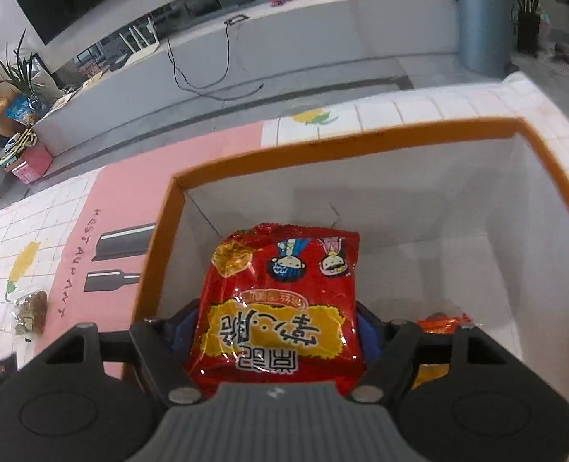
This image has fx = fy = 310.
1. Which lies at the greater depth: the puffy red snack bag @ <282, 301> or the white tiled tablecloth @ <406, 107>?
the white tiled tablecloth
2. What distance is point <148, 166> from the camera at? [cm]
40.4 centimeters
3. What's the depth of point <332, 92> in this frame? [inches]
44.2 inches
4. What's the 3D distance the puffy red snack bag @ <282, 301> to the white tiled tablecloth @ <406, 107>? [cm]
30.6 centimeters
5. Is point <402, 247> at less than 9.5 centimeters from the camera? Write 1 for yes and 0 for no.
0
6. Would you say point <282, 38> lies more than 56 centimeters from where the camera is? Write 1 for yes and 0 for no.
1
